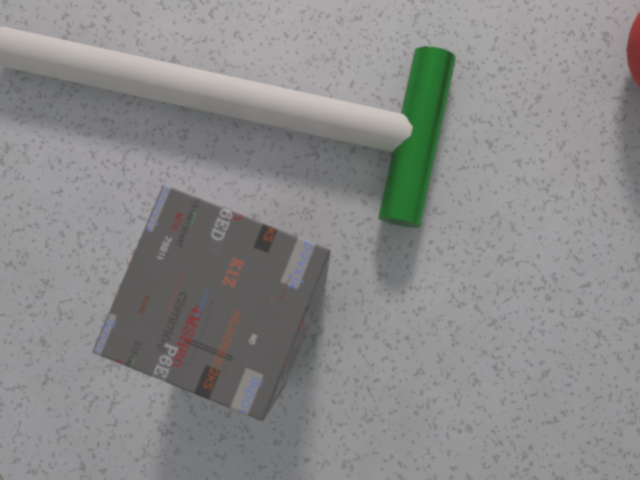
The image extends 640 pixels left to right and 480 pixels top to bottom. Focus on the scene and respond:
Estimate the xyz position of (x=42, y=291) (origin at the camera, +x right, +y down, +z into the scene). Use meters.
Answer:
(-0.175, 0.032, 0.510)

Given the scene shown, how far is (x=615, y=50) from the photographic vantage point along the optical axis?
1.732 ft

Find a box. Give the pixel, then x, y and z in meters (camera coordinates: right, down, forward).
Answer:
(215, 303), at (-0.040, 0.024, 0.311)

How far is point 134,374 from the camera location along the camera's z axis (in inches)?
19.85

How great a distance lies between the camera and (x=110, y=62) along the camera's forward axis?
1.643 ft

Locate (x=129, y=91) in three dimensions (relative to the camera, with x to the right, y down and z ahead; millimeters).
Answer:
(-119, -93, 507)

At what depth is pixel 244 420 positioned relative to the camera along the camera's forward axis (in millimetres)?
501

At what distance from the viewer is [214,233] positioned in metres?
0.314

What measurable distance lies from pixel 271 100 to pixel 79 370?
206 mm

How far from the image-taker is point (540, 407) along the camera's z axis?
502 mm

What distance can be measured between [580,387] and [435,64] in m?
0.219

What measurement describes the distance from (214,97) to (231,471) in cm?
23.0

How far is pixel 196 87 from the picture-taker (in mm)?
499

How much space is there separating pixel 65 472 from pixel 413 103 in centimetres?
31.2

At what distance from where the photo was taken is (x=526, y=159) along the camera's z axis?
520 millimetres

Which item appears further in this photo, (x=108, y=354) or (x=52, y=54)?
(x=52, y=54)

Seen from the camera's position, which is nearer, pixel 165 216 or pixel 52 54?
pixel 165 216
